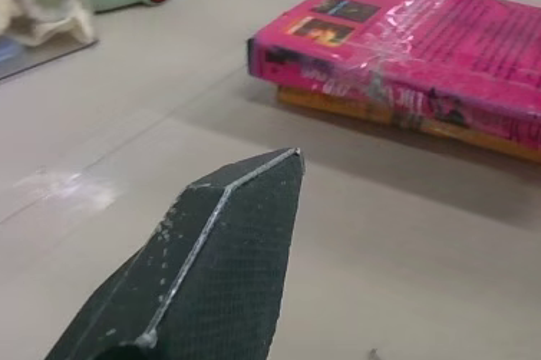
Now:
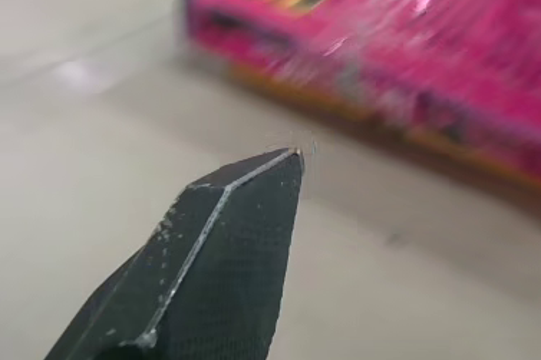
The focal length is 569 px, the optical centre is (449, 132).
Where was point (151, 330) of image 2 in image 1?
on the gripper
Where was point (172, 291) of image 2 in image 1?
on the gripper
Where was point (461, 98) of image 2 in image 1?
moved
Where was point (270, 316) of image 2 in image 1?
on the gripper
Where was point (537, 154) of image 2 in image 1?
moved
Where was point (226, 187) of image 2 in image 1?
on the gripper
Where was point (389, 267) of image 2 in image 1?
out of view
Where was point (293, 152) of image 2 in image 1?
on the gripper
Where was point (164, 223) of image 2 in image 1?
on the gripper
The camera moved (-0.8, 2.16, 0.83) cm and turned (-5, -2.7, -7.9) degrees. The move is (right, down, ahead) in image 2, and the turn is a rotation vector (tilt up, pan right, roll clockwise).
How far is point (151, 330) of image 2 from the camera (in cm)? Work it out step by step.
Same point in image 1: it moves with the camera, so can't triangulate
Depth by eye ≈ 5.6 cm
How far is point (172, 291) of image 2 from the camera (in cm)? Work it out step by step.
Same point in image 1: it moves with the camera, so can't triangulate
Depth by eye ≈ 5.9 cm
